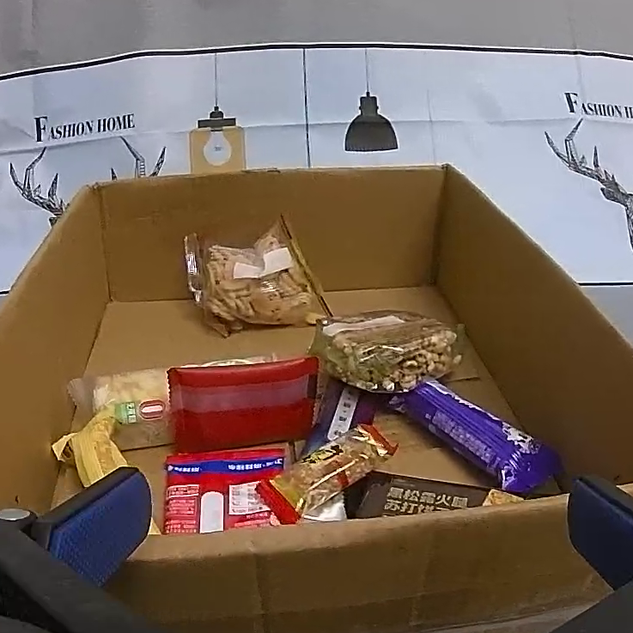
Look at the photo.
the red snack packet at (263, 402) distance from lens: 34.1 cm
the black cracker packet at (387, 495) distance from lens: 29.9 cm
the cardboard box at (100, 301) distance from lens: 46.1 cm
